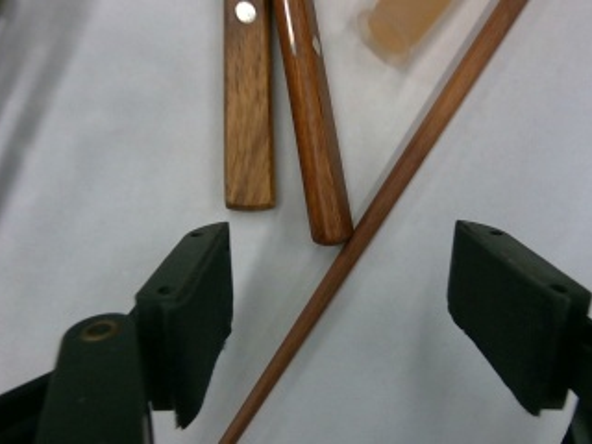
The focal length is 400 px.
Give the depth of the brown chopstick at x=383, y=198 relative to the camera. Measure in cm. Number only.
13.7
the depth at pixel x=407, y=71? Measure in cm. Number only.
13.7
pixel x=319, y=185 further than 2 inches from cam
yes
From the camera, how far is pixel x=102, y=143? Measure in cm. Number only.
13.6
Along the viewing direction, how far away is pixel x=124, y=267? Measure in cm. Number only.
13.6
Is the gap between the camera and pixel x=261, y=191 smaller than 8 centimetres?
no
